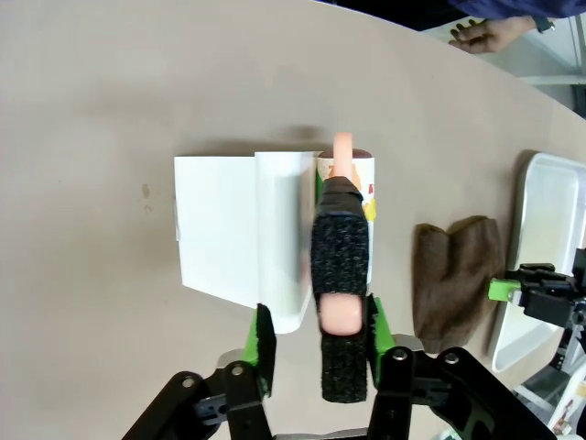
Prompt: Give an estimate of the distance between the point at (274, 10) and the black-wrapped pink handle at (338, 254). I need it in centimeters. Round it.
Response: 23 cm.

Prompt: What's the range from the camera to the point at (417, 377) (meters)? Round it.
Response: 0.10 m.

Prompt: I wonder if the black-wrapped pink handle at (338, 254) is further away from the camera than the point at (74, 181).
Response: No.

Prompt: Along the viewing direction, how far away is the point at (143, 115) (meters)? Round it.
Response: 0.22 m.

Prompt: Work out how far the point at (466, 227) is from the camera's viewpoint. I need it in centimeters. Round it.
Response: 37 cm.

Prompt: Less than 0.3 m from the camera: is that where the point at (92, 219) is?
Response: Yes.

